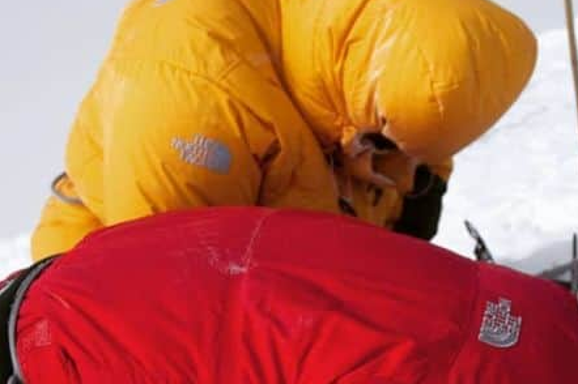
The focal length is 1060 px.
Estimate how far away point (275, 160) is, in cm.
193.1
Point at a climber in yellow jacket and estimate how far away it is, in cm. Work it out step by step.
Location: (285, 96)
Opposite edges: (66, 146), (531, 45)
Apparent size = √((531 - 66)² + (146 - 45)²) = 476 px
Actual size ≈ 84.4 cm
Distance from the camera = focal length × actual size / apparent size = 1060 × 84.4 / 476 = 187.9 cm
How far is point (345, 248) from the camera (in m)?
1.314
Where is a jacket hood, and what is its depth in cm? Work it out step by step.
Location: (403, 59)
Opposite edges: (284, 45), (527, 76)
Apparent size = √((527 - 284)² + (76 - 45)²) = 245 px
Actual size ≈ 42.1 cm
Distance from the camera = focal length × actual size / apparent size = 1060 × 42.1 / 245 = 182.1 cm
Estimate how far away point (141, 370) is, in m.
1.275
